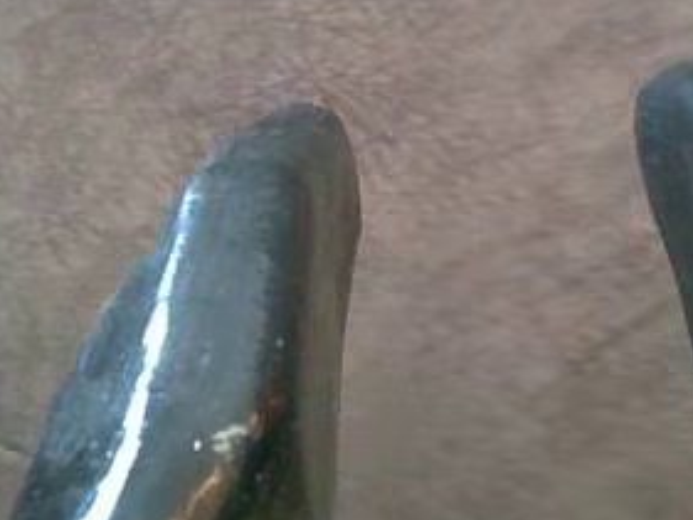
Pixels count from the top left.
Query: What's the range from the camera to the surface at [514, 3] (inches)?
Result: 8.6
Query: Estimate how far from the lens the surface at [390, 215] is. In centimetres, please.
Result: 20.3
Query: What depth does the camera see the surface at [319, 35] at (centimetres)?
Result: 22.3
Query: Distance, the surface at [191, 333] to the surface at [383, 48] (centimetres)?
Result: 16.6
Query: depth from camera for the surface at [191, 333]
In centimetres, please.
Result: 6.2
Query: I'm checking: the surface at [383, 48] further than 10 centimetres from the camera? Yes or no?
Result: yes
